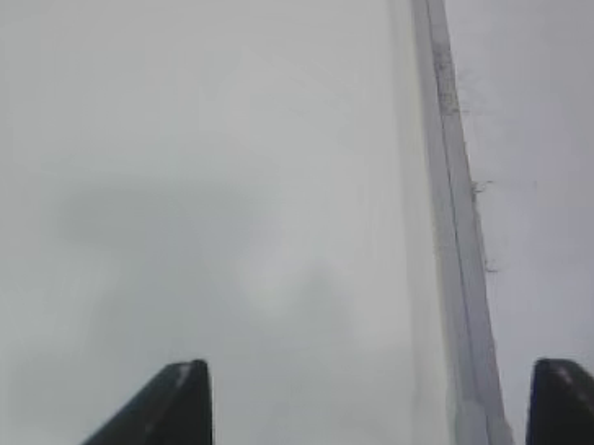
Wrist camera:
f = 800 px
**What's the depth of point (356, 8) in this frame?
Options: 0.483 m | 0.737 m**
0.483 m

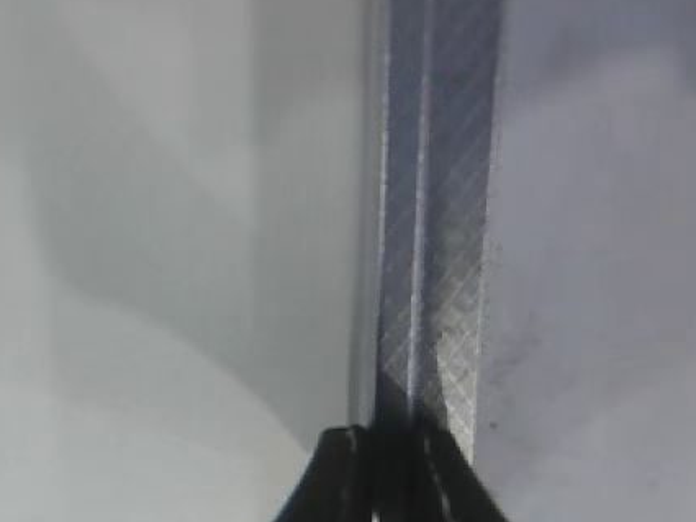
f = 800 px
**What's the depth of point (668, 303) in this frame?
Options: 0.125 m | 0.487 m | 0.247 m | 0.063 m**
0.125 m

